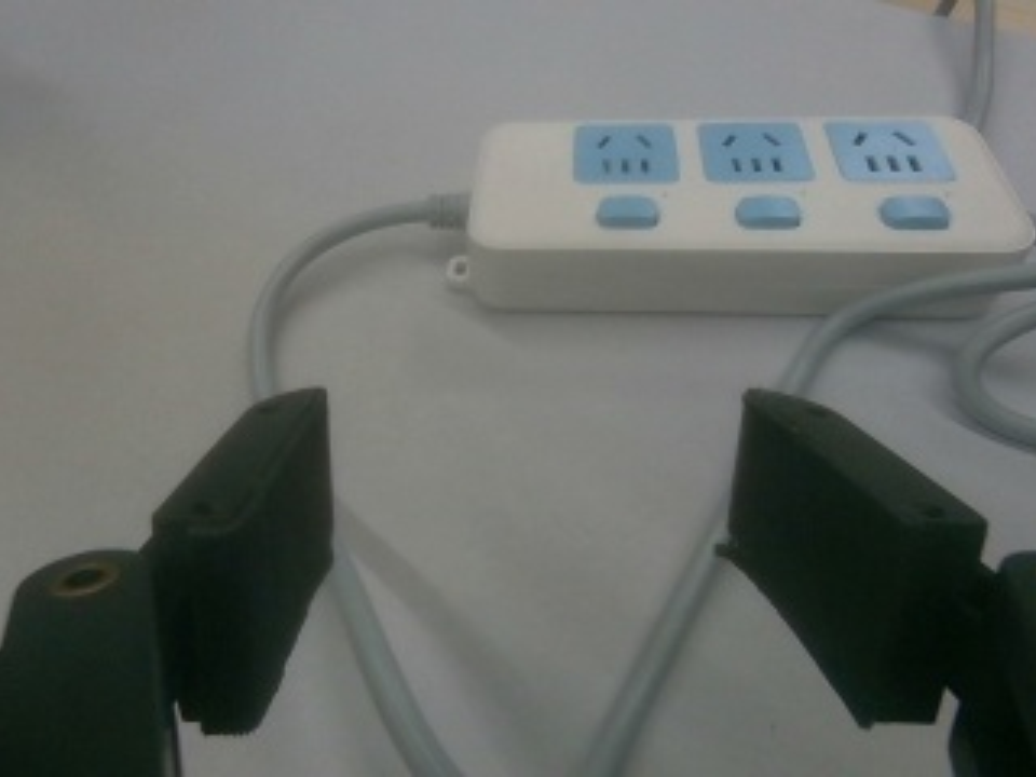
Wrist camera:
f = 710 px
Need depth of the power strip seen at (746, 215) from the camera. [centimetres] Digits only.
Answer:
21.0
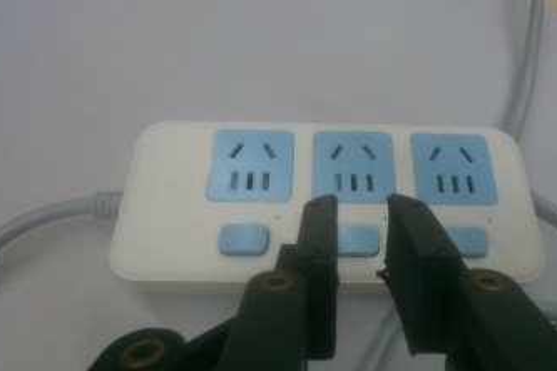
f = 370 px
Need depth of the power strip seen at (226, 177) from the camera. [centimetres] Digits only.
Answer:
14.7
